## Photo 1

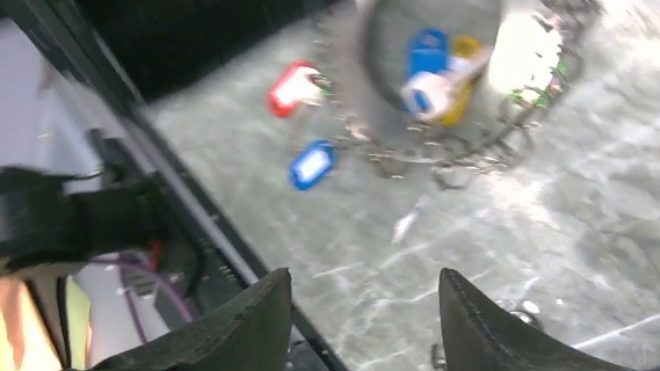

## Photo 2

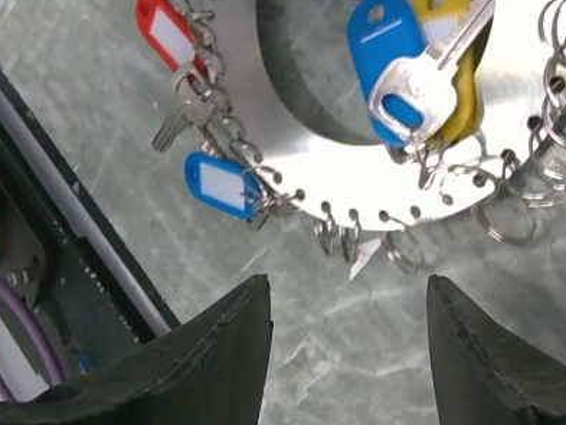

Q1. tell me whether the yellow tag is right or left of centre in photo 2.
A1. right

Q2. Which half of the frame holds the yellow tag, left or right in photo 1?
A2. right

